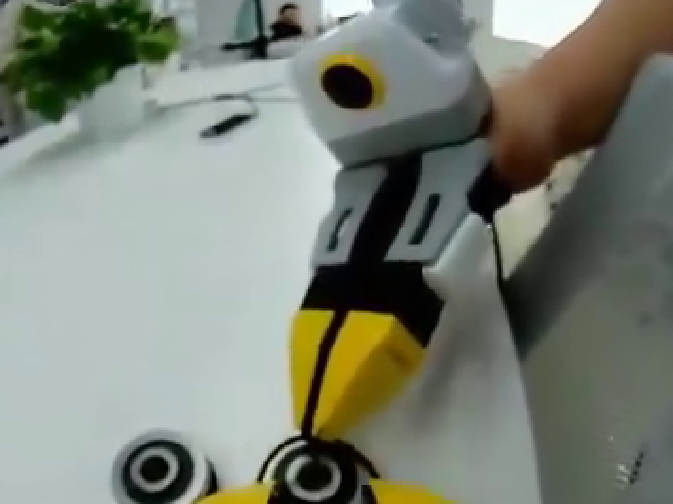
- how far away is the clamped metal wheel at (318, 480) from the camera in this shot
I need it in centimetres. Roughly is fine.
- 13 centimetres
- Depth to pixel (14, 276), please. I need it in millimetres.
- 276 millimetres
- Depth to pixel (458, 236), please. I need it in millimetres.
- 144 millimetres
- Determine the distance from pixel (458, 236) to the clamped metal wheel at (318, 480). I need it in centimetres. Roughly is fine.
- 10 centimetres
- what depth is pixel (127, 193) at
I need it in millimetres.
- 404 millimetres
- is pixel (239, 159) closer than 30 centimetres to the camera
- no
